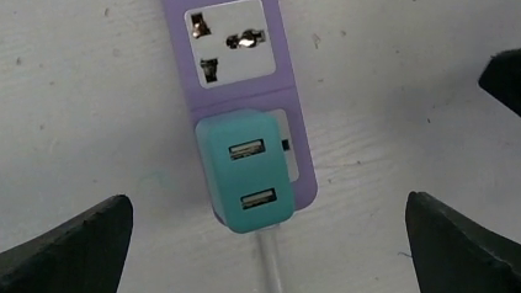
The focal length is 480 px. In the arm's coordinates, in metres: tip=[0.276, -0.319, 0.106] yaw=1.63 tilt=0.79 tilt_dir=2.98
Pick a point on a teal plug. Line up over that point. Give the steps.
Teal plug: at (248, 171)
Going straight down, the gripper lands at: (259, 188)
Error right in the picture: about -0.005 m
Error up in the picture: about 0.005 m
Picture right, in the arm's axes = (cos(yaw), sin(yaw)) = (cos(1.63), sin(1.63)) = (-0.059, 0.998)
Picture up, in the arm's axes = (-sin(yaw), cos(yaw)) = (-0.998, -0.059)
Move = error right * picture right + error up * picture up = -0.005 * (-0.059, 0.998) + 0.005 * (-0.998, -0.059) = (-0.005, -0.005) m
Target = tip + move = (0.276, -0.319) + (-0.005, -0.005) = (0.271, -0.324) m
Distance to move = sqrt((-0.005)^2 + (-0.005)^2) = 0.007 m
Lined up before the move (within 0.02 m)? 0.007 < 0.02, so yes
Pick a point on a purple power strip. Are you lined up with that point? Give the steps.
Purple power strip: at (217, 8)
Going straight down, the gripper lands at: (259, 188)
Error right in the picture: about -0.012 m
Error up in the picture: about 0.068 m
Picture right, in the arm's axes = (cos(yaw), sin(yaw)) = (cos(1.63), sin(1.63)) = (-0.059, 0.998)
Picture up, in the arm's axes = (-sin(yaw), cos(yaw)) = (-0.998, -0.059)
Move = error right * picture right + error up * picture up = -0.012 * (-0.059, 0.998) + 0.068 * (-0.998, -0.059) = (-0.067, -0.016) m
Target = tip + move = (0.276, -0.319) + (-0.067, -0.016) = (0.209, -0.335) m
Distance to move = sqrt((-0.067)^2 + (-0.016)^2) = 0.069 m
Lined up (within 0.02 m)? 0.069 >= 0.02, so no
